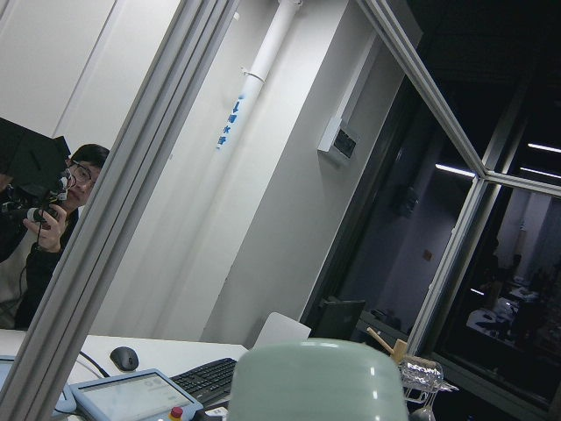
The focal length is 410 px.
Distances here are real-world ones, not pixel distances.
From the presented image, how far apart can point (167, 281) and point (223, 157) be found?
2.796 feet

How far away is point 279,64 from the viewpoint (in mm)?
2620

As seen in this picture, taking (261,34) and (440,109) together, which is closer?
(440,109)

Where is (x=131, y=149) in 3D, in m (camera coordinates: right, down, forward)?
(-0.182, -0.077, 0.496)

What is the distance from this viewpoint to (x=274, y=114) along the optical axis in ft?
8.330

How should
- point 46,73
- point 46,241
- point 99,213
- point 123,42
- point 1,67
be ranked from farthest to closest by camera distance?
point 123,42
point 46,73
point 1,67
point 46,241
point 99,213

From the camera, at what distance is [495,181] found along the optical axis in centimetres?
137.1

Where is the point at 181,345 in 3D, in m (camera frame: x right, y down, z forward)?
(-0.375, 0.497, 1.532)

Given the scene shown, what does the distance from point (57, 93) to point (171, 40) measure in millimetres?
1925

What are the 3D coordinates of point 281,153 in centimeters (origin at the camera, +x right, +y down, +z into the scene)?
(0.5, -35.9, 244.5)

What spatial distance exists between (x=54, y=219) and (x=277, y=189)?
1531 mm

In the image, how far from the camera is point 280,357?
11.9 cm

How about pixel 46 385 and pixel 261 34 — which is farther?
pixel 261 34

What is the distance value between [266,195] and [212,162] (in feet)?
1.343

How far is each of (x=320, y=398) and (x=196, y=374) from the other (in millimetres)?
1327

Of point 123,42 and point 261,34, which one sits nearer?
point 123,42

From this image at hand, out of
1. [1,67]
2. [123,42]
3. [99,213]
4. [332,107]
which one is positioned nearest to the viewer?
[99,213]

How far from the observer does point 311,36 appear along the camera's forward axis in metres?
2.550

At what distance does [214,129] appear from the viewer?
8.848 feet

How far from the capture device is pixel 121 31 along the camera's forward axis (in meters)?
2.196

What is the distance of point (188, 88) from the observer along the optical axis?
0.519 meters

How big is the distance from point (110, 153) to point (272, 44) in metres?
2.284

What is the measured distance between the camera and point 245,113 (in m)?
2.554
